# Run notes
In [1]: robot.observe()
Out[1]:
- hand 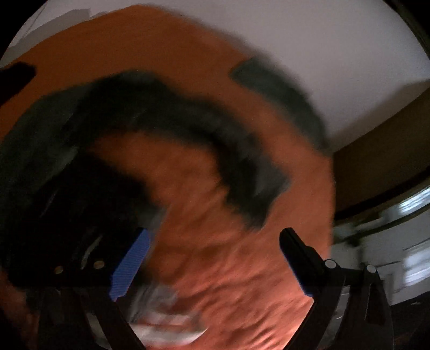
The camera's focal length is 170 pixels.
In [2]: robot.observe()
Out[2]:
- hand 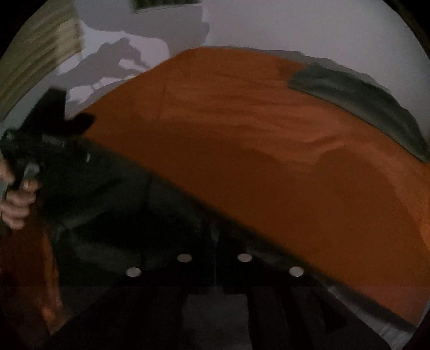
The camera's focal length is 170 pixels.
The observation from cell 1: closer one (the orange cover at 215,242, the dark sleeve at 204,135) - the orange cover
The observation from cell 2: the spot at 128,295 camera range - 5cm
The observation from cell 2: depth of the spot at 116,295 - 5cm
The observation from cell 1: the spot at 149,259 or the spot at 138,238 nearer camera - the spot at 138,238
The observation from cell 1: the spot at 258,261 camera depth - 28cm
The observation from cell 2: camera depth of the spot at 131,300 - 5cm
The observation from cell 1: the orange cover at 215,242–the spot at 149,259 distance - 11cm
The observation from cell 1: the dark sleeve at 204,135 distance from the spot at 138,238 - 27cm
